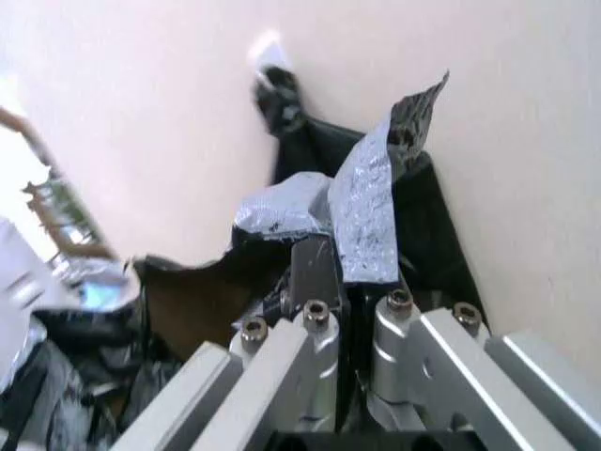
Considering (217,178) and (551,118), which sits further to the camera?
(217,178)

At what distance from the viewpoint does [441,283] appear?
1.423 feet

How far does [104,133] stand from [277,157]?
1.175 ft

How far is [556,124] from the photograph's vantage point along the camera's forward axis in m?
0.340

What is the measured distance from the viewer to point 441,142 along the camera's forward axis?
38.8cm

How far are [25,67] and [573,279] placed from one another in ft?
3.083

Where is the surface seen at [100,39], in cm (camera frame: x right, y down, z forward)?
(-31.8, -22.8, 49.3)

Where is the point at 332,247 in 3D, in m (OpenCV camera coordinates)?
(0.015, 0.006, 0.119)

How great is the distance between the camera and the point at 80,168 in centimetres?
62.8

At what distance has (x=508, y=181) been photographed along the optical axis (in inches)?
14.95

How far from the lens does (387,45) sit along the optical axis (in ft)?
1.207

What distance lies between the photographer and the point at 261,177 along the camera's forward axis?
499mm

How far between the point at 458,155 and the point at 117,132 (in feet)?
1.862

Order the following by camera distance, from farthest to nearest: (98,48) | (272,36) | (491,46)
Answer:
(98,48)
(272,36)
(491,46)

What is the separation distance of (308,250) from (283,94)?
0.315 m

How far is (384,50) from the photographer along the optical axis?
0.371m

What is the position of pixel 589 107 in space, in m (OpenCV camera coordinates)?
(0.320, -0.096, 0.325)

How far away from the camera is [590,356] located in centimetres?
42.8

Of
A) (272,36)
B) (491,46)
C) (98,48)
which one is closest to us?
(491,46)

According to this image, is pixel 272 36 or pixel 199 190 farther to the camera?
pixel 199 190

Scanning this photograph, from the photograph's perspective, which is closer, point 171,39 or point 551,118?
point 551,118

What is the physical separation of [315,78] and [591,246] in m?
0.387

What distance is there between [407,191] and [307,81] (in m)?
0.175
